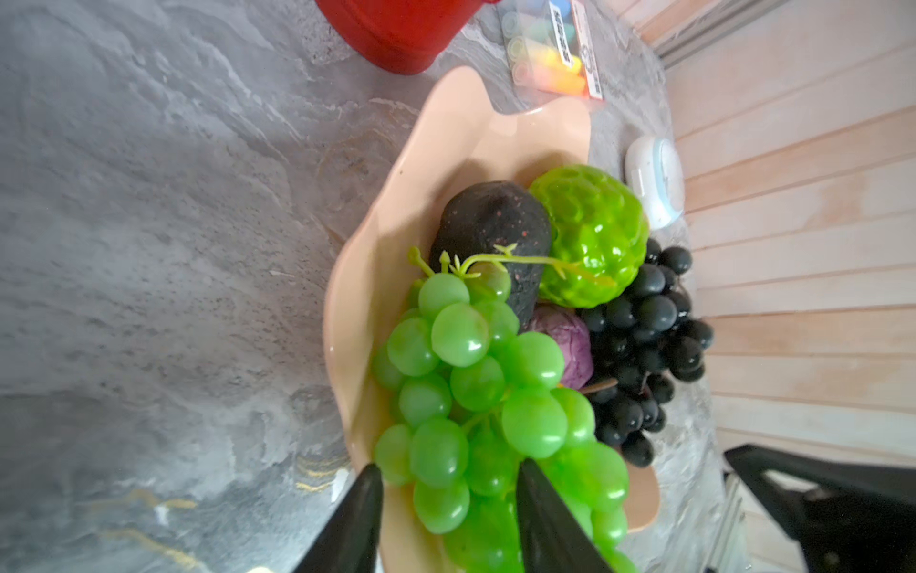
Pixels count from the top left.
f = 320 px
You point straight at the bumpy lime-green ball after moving 3.0 in to the right and 1.8 in up.
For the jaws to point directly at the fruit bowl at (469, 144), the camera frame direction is up.
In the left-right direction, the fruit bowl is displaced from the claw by 0.5 in to the right.
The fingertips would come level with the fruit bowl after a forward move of 4.1 in.
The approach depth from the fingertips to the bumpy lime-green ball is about 3.7 in.
